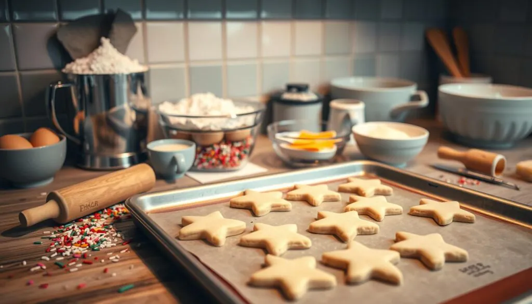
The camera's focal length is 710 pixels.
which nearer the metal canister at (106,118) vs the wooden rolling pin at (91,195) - the wooden rolling pin
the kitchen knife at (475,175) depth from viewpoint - 1087 mm
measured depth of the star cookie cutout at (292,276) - 761 mm
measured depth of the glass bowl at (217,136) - 1084 mm
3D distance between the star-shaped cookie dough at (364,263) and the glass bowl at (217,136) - 383 mm
